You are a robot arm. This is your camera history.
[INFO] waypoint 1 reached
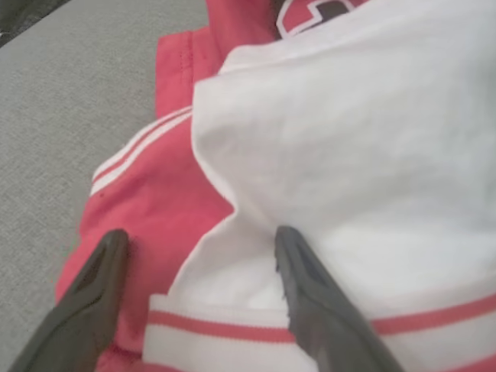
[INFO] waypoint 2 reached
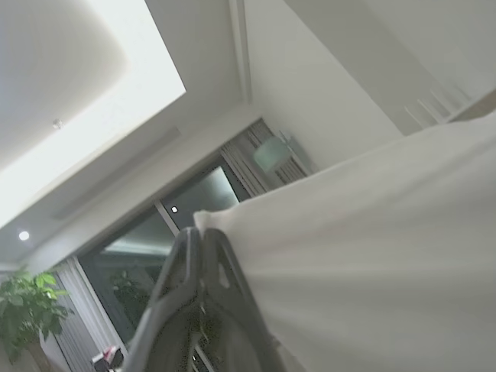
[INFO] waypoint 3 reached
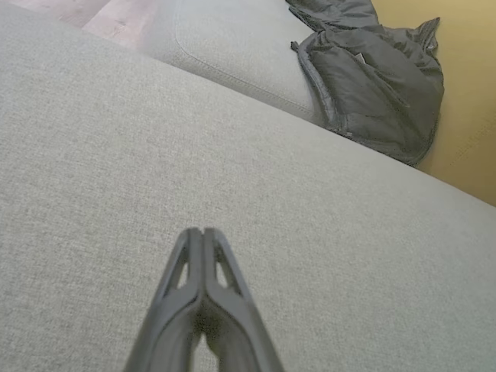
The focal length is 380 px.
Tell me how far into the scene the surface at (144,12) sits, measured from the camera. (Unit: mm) 1741 mm.
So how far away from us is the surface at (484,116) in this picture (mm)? 763 mm.
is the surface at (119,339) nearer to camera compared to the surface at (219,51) Yes.
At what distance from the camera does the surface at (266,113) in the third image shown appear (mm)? 470 mm.
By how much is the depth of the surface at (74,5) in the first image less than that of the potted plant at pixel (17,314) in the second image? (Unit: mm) 2729 mm.
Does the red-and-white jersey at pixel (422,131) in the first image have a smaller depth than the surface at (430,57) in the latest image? Yes.
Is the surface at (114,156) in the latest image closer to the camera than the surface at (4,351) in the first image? No.
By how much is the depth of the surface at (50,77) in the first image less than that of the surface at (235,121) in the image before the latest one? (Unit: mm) 3670 mm.
